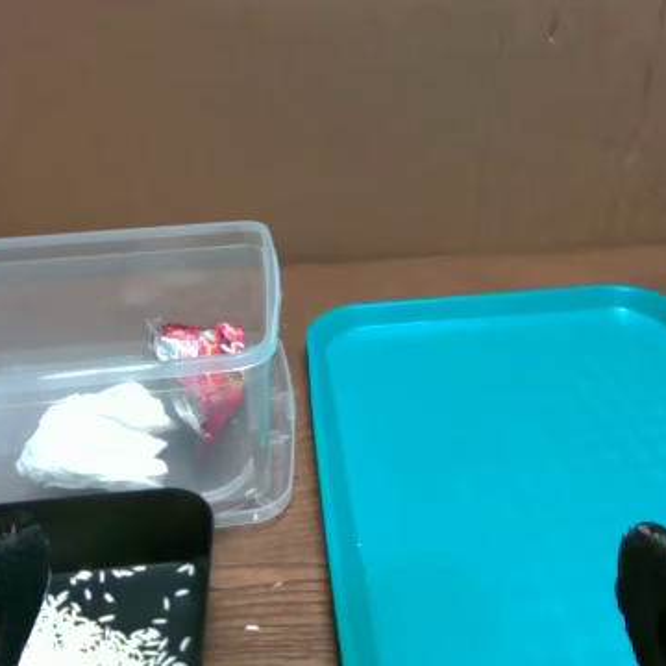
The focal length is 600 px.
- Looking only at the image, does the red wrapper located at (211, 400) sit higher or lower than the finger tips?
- In the image, the red wrapper located at (211, 400) appears higher than the finger tips.
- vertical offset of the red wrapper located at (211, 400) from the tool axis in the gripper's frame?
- The gripper should go 0.082 m down.
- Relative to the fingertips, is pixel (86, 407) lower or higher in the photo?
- In the photo, pixel (86, 407) appears higher than the fingertips.
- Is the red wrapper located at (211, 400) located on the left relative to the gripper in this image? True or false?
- True.
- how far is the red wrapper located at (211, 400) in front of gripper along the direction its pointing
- Looks like 0.171 m.
